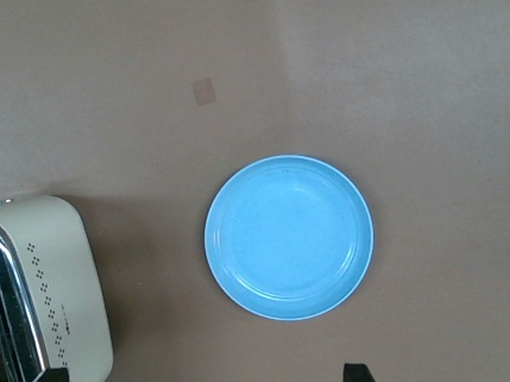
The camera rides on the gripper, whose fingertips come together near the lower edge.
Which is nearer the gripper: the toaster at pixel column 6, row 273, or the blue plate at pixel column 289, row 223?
The toaster sits closer.
